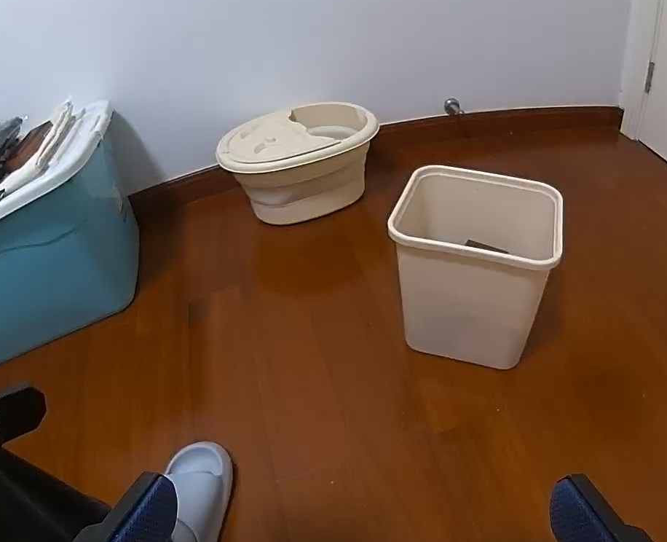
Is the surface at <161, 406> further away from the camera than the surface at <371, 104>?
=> no
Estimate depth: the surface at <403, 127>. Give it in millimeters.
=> 1230 mm
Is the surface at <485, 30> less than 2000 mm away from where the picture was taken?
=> yes
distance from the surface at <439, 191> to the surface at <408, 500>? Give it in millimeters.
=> 466 mm
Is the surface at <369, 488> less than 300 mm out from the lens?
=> no
